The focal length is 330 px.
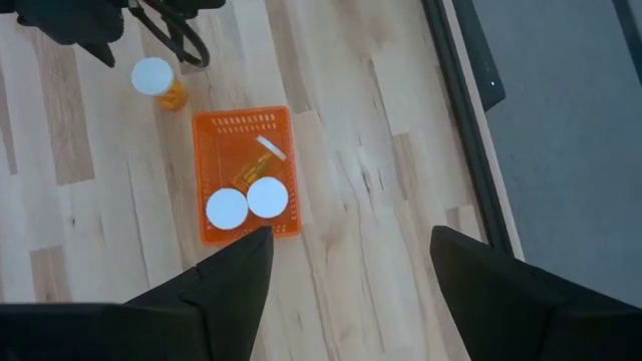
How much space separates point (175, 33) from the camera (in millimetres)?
301

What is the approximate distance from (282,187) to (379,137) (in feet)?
0.538

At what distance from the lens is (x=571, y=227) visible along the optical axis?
132.4cm

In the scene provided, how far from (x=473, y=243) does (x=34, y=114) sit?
0.540 m

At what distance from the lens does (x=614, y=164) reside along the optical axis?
54.00 inches

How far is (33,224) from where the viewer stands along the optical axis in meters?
0.405

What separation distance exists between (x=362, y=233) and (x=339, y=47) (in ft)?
0.855

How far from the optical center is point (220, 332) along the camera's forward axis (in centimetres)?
6.6

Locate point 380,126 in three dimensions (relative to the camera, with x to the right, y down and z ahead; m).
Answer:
(0.083, -0.077, 0.451)

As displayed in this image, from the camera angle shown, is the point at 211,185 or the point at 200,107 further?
the point at 200,107

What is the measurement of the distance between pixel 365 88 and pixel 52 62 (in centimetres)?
42.1

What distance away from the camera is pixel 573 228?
1324mm

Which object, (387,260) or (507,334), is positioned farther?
(387,260)

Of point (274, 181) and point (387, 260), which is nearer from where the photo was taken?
point (274, 181)

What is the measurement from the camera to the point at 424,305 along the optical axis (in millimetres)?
428

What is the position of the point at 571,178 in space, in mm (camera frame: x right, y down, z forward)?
(1048, -14, 1350)

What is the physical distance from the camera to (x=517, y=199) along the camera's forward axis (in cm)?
131.9

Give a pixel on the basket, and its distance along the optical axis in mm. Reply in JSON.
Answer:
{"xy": [206, 127], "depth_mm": 395}
